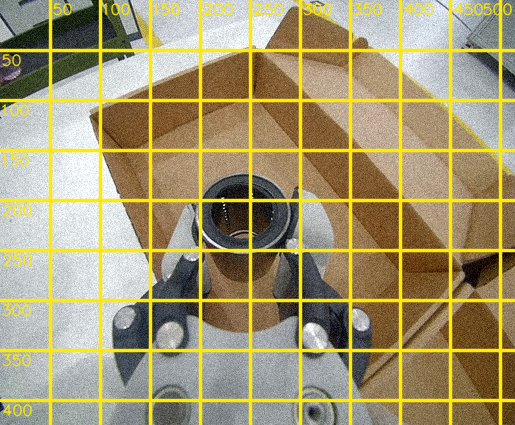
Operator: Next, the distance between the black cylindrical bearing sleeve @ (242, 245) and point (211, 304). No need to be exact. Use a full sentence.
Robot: Taking depth into account, the black cylindrical bearing sleeve @ (242, 245) and point (211, 304) are 123 millimetres apart.
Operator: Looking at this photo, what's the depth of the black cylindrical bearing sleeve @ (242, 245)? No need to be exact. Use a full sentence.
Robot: The camera is separated from the black cylindrical bearing sleeve @ (242, 245) by 98 millimetres.
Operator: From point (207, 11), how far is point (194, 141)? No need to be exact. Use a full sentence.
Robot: Measured point to point, point (207, 11) and point (194, 141) are 2119 millimetres apart.
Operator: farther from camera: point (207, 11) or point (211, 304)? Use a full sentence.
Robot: Of point (207, 11) and point (211, 304), the one sitting further away is point (207, 11).
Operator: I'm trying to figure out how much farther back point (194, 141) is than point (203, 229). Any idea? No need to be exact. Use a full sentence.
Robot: The extra depth of point (194, 141) over point (203, 229) is 156 millimetres.
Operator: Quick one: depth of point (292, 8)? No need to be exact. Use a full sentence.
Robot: Measured from the camera, point (292, 8) is 210 millimetres away.
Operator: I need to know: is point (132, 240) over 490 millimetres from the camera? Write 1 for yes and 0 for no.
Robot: 0
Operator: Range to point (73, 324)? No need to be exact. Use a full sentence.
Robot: From where the picture was taken, point (73, 324) is about 186 millimetres away.
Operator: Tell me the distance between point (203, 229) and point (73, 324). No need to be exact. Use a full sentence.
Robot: distance from point (203, 229) to point (73, 324) is roughly 203 millimetres
